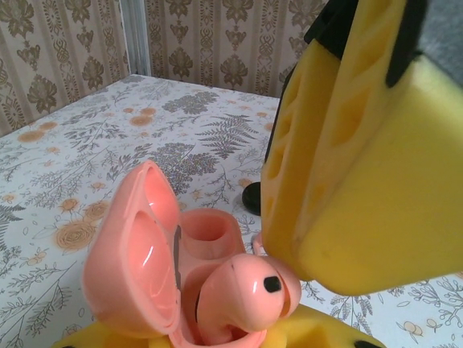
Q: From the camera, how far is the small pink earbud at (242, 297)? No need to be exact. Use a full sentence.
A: The z-distance from the camera to the small pink earbud at (242, 297) is 6 cm.
